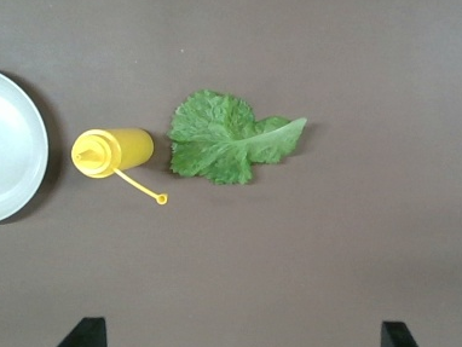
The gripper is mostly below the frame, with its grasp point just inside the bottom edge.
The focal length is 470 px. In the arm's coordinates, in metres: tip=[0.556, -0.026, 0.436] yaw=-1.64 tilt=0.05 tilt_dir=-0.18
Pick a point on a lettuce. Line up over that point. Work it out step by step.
Lettuce: pixel (223, 138)
Spot straight below the gripper: (265, 184)
Gap right in the image ≈ -0.050 m
Gap up in the image ≈ 0.060 m
Image right, in the arm's axes = (cos(yaw), sin(yaw)) = (cos(-1.64), sin(-1.64)) = (-0.069, -0.998)
Image up, in the arm's axes = (-sin(yaw), cos(yaw)) = (0.998, -0.069)
Move = gap right × image right + gap up × image up = -0.050 × (-0.069, -0.998) + 0.060 × (0.998, -0.069) = (0.063, 0.046) m
Target = tip + move = (0.556, -0.026) + (0.063, 0.046) = (0.619, 0.020) m
Length of the move = √(0.063² + 0.046²) = 0.078 m
Lined up before the move (within 0.02 m)? 0.078 ≥ 0.02, so no
